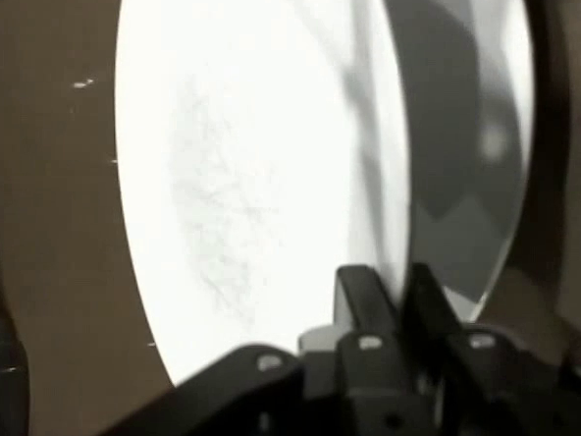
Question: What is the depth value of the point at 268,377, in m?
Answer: 0.115 meters

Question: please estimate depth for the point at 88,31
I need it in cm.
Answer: 38.8 centimeters

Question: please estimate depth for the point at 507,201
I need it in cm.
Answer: 17.6 centimeters

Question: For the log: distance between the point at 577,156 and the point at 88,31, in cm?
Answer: 28.6 centimeters

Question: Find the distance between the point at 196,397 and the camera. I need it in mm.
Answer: 109 millimeters

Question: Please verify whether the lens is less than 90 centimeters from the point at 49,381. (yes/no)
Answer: yes

